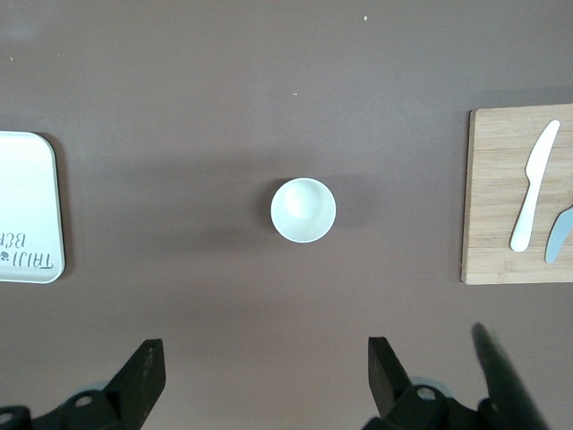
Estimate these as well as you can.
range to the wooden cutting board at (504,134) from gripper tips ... 17 in
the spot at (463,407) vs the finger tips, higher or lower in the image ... lower
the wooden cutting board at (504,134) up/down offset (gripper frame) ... 5 in up
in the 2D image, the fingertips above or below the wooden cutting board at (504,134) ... below
